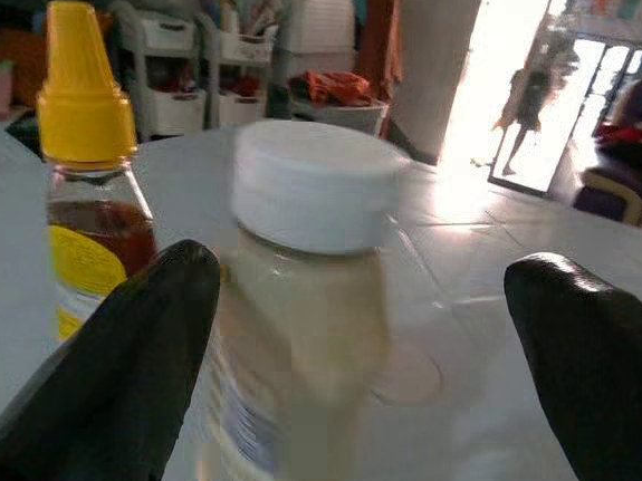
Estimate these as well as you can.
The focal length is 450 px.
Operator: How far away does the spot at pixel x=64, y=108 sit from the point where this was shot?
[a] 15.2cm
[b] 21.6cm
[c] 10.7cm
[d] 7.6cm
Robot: a
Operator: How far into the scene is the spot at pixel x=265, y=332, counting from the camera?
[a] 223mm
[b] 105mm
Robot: b
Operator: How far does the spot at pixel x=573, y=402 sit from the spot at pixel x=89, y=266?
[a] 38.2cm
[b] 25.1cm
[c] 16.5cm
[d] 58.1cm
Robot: c
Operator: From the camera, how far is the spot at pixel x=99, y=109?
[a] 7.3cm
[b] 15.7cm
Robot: b
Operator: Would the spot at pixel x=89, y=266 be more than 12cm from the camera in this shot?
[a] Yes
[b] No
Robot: a
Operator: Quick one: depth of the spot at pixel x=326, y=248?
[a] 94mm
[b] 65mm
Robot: a
